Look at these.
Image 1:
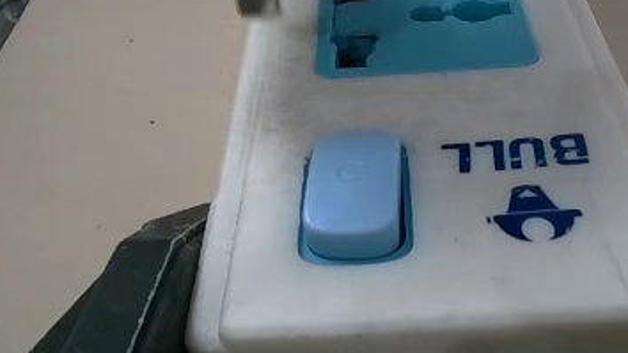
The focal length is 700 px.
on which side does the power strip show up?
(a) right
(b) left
(a) right
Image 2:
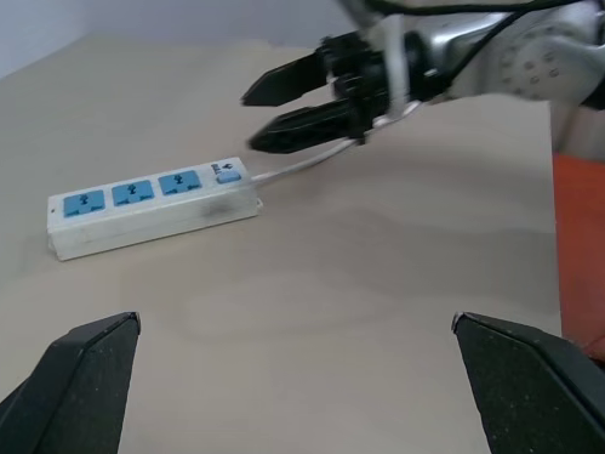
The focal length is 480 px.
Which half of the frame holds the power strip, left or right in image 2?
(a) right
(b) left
(b) left
